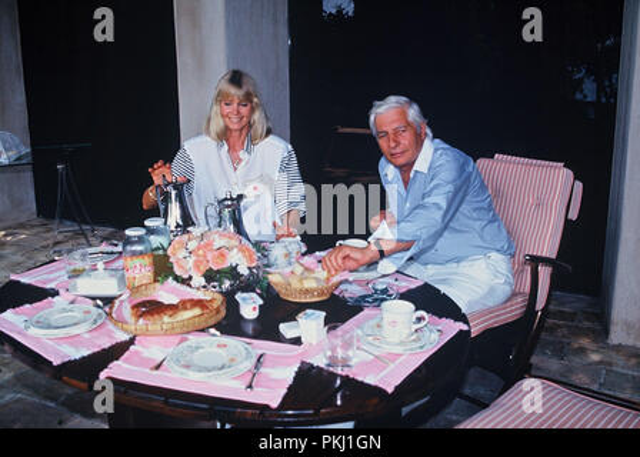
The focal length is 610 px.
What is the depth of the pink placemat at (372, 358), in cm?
142.6
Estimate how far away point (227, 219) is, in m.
2.043
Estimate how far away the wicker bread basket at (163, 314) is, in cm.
158.6
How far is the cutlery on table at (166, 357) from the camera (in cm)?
142.2
